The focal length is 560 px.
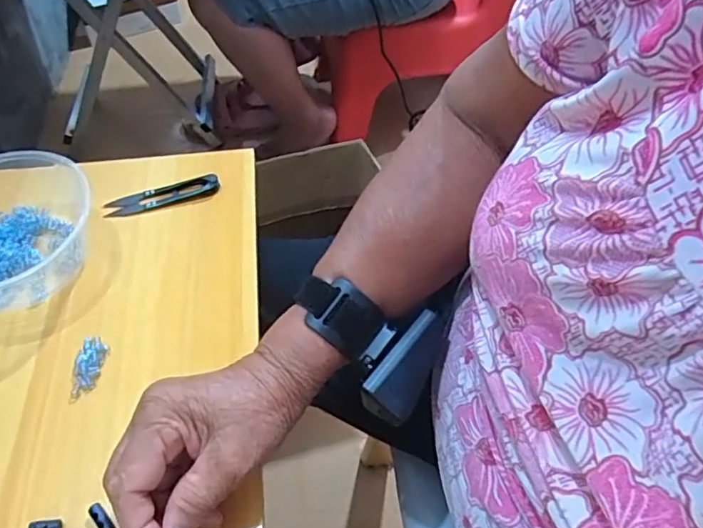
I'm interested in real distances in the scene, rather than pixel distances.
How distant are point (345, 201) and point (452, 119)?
0.669 meters

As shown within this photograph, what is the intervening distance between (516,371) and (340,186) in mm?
746

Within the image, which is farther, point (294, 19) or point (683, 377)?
point (294, 19)

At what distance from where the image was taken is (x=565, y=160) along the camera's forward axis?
24.1 cm

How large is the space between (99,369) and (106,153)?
1030mm

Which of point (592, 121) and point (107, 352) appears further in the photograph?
point (107, 352)

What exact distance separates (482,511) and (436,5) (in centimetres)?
94.5

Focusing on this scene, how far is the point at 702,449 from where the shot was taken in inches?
7.62

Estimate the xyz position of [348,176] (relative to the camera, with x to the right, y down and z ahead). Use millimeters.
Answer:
(-12, -153, 980)

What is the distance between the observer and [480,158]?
0.348m

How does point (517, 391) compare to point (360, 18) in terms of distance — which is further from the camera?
point (360, 18)

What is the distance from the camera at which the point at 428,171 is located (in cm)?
34.7

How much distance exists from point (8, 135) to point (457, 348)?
115.1cm

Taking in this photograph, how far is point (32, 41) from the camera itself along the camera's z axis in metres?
1.292

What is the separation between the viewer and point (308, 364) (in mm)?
327

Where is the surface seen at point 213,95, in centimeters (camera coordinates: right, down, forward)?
(-34.6, -41.7, 134.1)

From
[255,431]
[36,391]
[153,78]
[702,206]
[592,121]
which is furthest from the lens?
[153,78]

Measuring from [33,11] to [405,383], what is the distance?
4.708 ft

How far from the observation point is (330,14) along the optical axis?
97.9 centimetres

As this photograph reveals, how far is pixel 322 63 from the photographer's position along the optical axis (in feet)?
4.675

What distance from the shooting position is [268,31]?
98.4 centimetres

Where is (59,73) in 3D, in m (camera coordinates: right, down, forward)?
(-0.793, -0.515, 1.411)

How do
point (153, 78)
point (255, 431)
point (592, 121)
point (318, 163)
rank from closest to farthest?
point (592, 121)
point (255, 431)
point (318, 163)
point (153, 78)
